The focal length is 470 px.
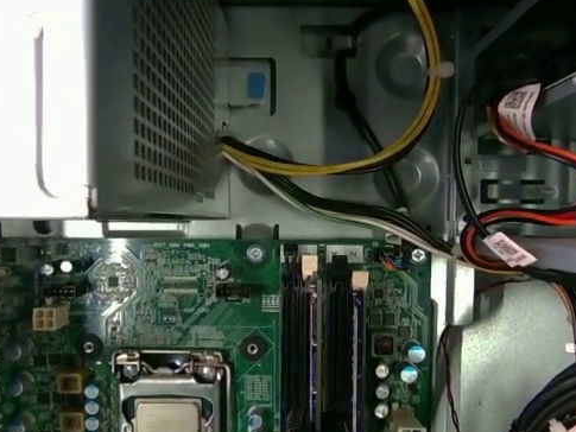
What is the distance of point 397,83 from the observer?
0.221 metres

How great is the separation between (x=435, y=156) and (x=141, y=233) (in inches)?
5.51

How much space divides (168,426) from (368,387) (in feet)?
0.299

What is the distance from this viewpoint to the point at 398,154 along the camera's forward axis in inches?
7.03

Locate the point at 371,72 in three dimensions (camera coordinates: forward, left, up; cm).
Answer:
(22.1, -3.8, 6.6)

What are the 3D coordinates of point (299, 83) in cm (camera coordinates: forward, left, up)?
(22.2, -0.6, 6.1)

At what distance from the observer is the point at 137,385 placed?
0.671 feet

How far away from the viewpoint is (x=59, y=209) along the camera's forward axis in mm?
70

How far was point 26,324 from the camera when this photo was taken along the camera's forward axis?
0.677 ft

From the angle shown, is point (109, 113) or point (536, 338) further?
point (536, 338)

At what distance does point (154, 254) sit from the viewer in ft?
0.695

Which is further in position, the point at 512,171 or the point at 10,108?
the point at 512,171

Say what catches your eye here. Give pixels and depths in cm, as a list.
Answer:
- motherboard (181, 286): 21.1 cm
- CPU socket (169, 429): 20.4 cm
- white end latch (309, 264): 19.6 cm

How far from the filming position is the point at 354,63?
0.222 metres

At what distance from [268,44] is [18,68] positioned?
166mm

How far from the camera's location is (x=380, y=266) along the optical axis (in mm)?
210

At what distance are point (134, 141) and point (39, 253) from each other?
0.495ft

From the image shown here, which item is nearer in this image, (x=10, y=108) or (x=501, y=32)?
(x=10, y=108)
